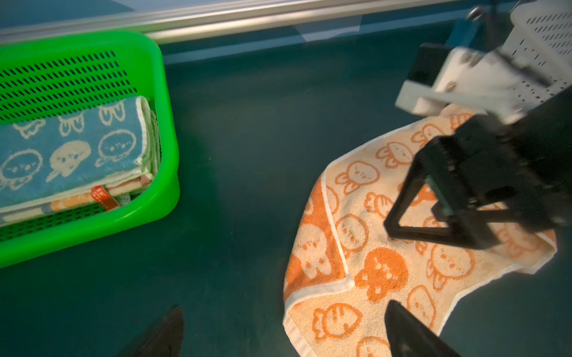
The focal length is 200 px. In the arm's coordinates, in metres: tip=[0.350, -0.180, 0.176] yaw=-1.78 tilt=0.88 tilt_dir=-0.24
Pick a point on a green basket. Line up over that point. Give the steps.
Green basket: at (167, 123)
Where the gripper would land: (277, 288)
Offset right in the picture ~ -0.122 m
Offset up in the picture ~ 0.156 m
Picture right, in the arm's axes = (cos(yaw), sin(yaw)) = (cos(-1.78), sin(-1.78)) = (-0.208, -0.978)
Picture up, in the arm's axes = (-sin(yaw), cos(yaw)) = (0.978, -0.208)
Move = offset right * picture right + offset up * picture up = -0.122 * (-0.208, -0.978) + 0.156 * (0.978, -0.208) = (0.178, 0.087) m
Goal = tip + move = (0.350, -0.180) + (0.178, 0.087) = (0.528, -0.093) m
Length of the move = sqrt(0.178**2 + 0.087**2) = 0.198 m
Lined up already (within 0.02 m)? 0.198 >= 0.02, so no
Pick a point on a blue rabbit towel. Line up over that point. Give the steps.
Blue rabbit towel: at (71, 148)
Where the gripper would land: (277, 288)
Offset right in the picture ~ -0.273 m
Offset up in the picture ~ 0.161 m
Picture right, in the arm's axes = (cos(yaw), sin(yaw)) = (cos(-1.78), sin(-1.78)) = (-0.208, -0.978)
Picture up, in the arm's axes = (-sin(yaw), cos(yaw)) = (0.978, -0.208)
Move = offset right * picture right + offset up * picture up = -0.273 * (-0.208, -0.978) + 0.161 * (0.978, -0.208) = (0.214, 0.234) m
Goal = tip + move = (0.350, -0.180) + (0.214, 0.234) = (0.564, 0.054) m
Length of the move = sqrt(0.214**2 + 0.234**2) = 0.317 m
Lined up already (within 0.02 m)? 0.317 >= 0.02, so no
